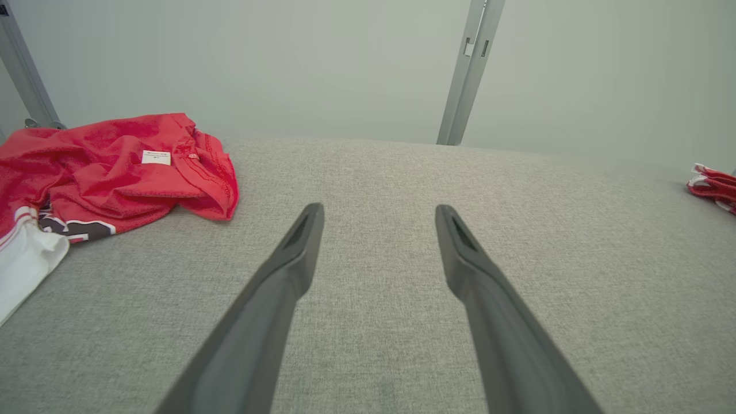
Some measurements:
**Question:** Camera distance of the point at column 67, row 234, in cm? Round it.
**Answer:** 20 centimeters.

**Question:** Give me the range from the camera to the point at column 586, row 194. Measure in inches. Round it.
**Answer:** 14 inches.

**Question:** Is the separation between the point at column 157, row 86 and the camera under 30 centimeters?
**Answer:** No.

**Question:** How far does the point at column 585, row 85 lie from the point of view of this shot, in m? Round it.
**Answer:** 0.70 meters.

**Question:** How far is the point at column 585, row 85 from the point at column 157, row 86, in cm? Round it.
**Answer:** 105 centimeters.

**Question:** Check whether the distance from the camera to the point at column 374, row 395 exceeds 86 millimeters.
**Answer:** Yes.

